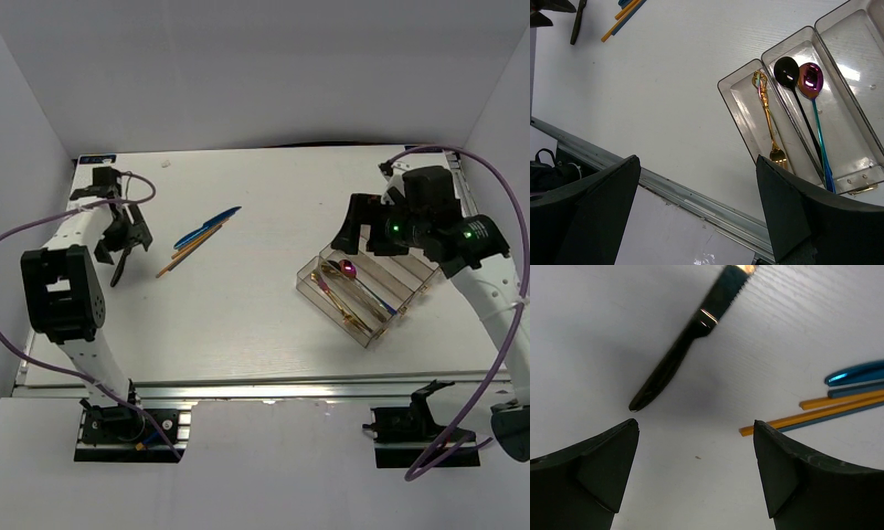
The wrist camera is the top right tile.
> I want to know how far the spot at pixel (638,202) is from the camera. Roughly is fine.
0.53 m.
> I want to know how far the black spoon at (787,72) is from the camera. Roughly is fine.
0.35 m.
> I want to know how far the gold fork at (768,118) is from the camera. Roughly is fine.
0.38 m.
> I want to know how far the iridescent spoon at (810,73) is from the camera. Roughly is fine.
0.33 m.
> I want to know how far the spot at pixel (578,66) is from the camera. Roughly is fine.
0.57 m.
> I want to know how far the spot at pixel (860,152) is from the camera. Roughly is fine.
0.33 m.
